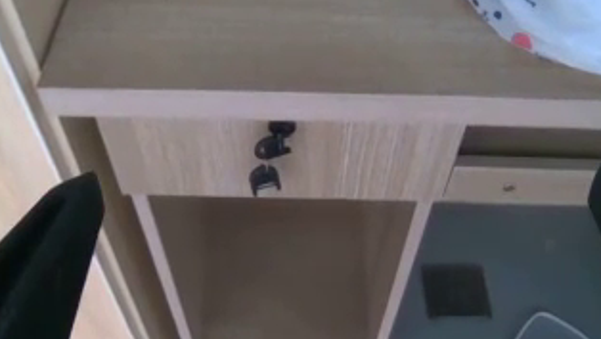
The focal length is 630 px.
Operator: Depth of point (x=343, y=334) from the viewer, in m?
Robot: About 0.922 meters.
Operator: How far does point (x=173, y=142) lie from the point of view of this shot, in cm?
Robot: Close to 50.7 centimeters.
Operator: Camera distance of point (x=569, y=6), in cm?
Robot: Point (x=569, y=6) sits about 43.4 centimeters away.
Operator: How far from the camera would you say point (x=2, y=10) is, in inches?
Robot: The depth is 16.6 inches.
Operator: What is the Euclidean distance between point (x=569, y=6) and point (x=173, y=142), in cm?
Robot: Roughly 30.2 centimeters.
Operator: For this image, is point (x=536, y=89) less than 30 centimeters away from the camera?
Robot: No.
